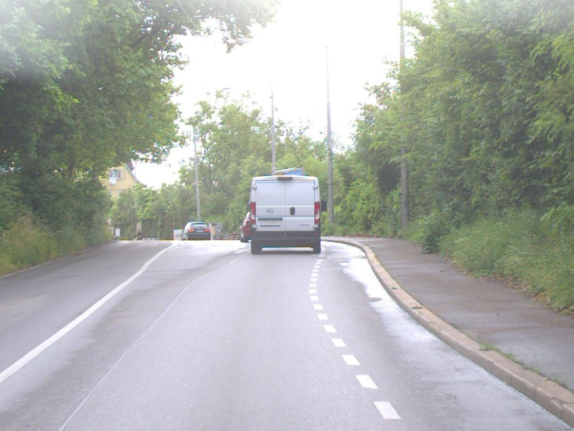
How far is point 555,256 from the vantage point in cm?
2495

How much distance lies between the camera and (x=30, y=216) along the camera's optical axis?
165 ft

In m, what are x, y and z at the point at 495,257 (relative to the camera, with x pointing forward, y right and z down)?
(30.05, 3.68, 0.73)

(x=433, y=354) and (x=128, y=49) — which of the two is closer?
(x=433, y=354)

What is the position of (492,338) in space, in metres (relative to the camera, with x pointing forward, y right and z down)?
(17.31, 2.09, 1.25)

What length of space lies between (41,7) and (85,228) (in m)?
17.4

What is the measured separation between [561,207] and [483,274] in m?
2.10

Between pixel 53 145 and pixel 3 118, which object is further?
pixel 53 145

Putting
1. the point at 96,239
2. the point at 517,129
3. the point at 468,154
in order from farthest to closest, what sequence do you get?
the point at 96,239
the point at 468,154
the point at 517,129

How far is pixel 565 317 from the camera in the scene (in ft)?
66.0

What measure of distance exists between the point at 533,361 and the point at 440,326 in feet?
17.0

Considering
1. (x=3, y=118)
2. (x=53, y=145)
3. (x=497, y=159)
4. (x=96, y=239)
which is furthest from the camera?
(x=96, y=239)

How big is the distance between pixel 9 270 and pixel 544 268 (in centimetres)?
1657

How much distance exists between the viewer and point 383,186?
7928 cm

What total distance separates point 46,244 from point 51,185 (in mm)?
5818

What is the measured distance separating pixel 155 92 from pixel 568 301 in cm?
5078

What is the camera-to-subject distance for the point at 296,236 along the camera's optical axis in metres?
47.8

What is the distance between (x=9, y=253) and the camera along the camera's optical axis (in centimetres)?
4070

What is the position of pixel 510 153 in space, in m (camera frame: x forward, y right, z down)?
(34.81, 4.58, -1.26)

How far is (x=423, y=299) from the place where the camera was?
79.5ft

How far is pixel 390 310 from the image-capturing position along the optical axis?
23.1m

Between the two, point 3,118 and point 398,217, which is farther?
point 398,217

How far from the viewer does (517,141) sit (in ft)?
99.6
